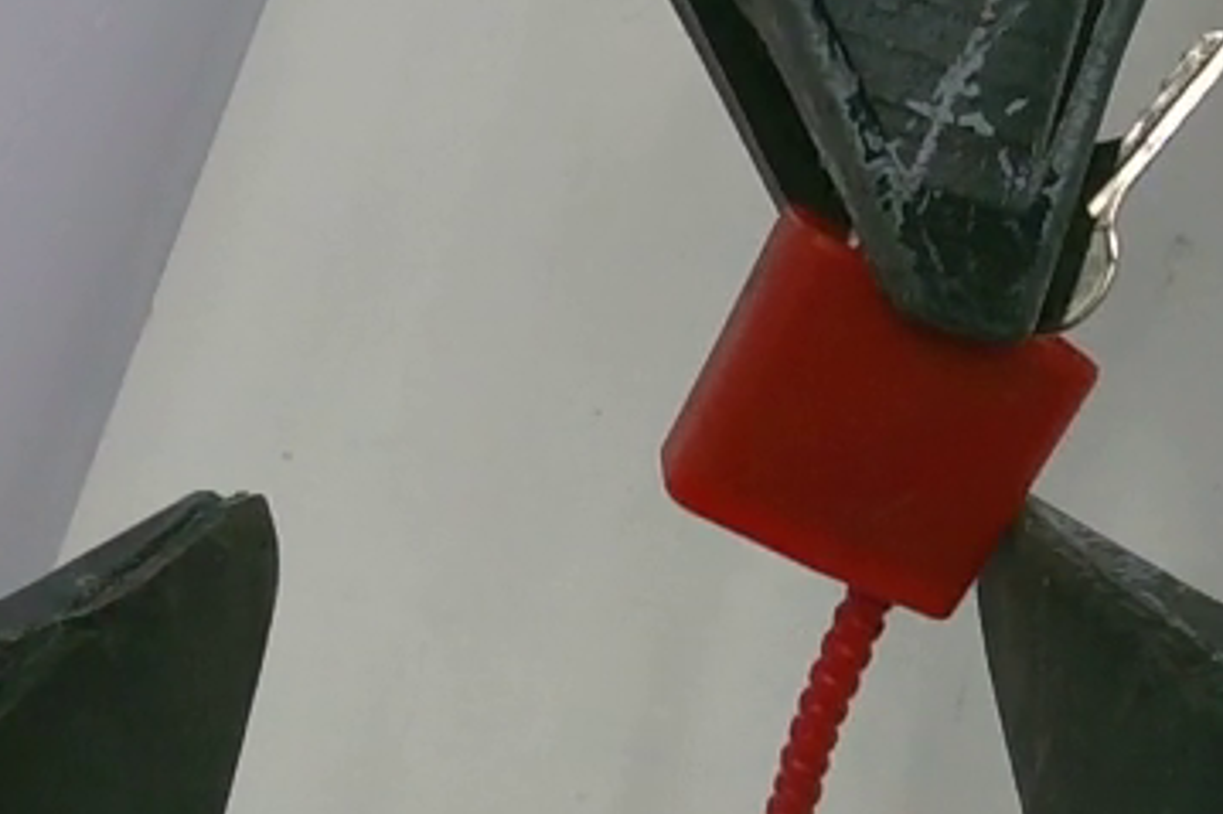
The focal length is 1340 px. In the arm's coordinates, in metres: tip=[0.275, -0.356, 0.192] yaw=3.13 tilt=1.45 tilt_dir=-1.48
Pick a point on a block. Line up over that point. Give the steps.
Block: at (873, 417)
Spot straight below the gripper: (1157, 805)
Error right in the picture: about 0.036 m (as if seen from straight overhead; perspective puts the point's pixel left of the landing spot)
Error up in the picture: about -0.001 m
Picture right, in the arm's axes = (cos(yaw), sin(yaw)) = (cos(3.13), sin(3.13)) = (-1.000, 0.012)
Picture up, in the arm's axes = (-sin(yaw), cos(yaw)) = (-0.012, -1.000)
Move = error right * picture right + error up * picture up = 0.036 * (-1.000, 0.012) + (-0.001) * (-0.012, -1.000) = (-0.036, 0.001) m
Target = tip + move = (0.275, -0.356) + (-0.036, 0.001) = (0.239, -0.355) m
Distance to move = sqrt((-0.036)^2 + 0.001^2) = 0.036 m
Lined up to begin with (within 0.02 m)? 0.036 >= 0.02, so no
